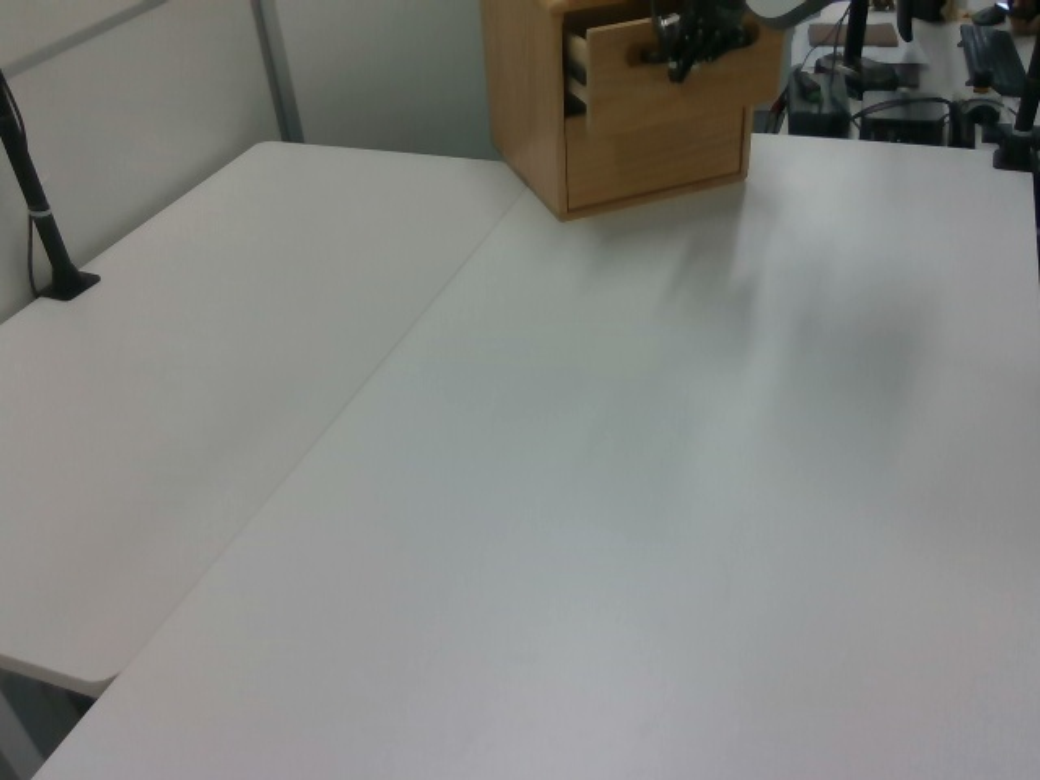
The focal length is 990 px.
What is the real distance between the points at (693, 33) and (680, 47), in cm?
4.8
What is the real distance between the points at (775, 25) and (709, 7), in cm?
15.8
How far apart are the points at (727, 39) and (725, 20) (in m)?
0.083
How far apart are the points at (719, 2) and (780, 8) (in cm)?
17.6
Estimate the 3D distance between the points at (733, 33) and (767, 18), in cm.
24.2
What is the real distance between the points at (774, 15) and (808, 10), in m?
0.036
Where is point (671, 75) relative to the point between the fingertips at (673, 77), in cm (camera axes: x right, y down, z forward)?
-0.4, 0.2, -1.4
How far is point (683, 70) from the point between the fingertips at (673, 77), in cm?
2.0
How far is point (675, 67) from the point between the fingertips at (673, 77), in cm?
2.8
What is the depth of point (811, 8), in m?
1.056
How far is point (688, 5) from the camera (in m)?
1.262
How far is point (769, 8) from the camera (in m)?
1.073
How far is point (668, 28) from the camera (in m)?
1.286
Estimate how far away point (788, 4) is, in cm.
105.8
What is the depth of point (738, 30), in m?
1.316
